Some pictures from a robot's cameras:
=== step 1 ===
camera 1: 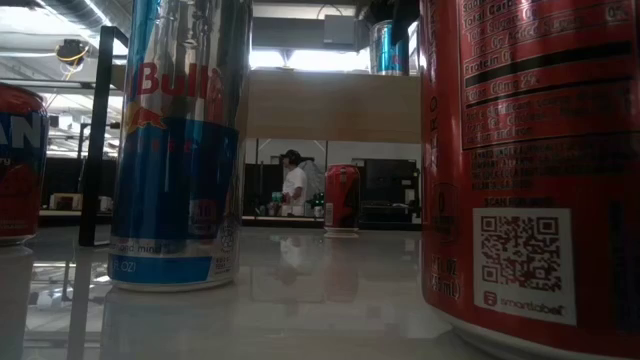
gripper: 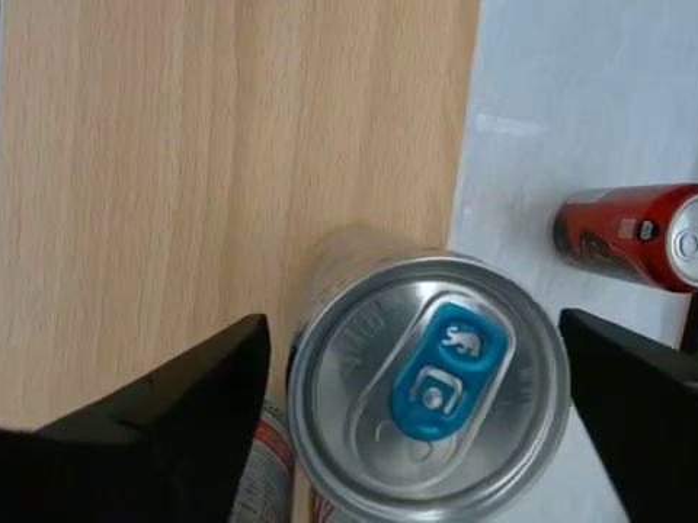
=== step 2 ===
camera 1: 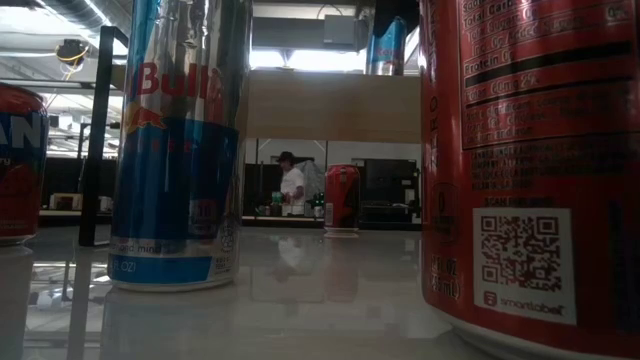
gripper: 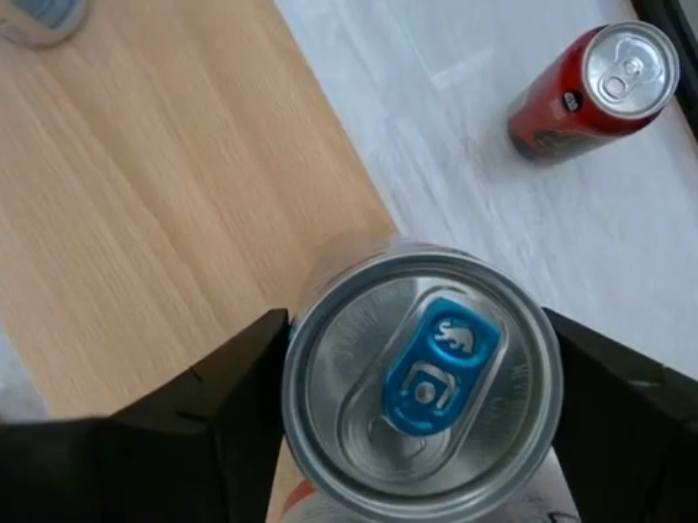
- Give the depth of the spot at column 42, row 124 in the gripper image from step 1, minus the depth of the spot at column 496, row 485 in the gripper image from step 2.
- 114 millimetres.
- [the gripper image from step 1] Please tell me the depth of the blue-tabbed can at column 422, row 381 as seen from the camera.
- 84 millimetres.
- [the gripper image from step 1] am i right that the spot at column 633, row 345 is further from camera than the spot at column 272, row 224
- No.
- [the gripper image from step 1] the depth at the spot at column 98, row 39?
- 197 millimetres.
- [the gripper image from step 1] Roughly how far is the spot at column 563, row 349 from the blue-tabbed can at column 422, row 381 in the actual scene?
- 27 millimetres.
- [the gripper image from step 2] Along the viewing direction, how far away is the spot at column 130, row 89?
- 234 millimetres.
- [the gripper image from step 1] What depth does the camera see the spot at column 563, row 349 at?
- 86 millimetres.
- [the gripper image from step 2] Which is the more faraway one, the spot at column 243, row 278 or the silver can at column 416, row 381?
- The spot at column 243, row 278.
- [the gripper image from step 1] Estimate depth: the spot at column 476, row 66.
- 352 millimetres.
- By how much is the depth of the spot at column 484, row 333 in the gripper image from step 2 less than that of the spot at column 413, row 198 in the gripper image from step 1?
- 128 millimetres.
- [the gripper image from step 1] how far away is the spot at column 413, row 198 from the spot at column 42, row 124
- 158 millimetres.
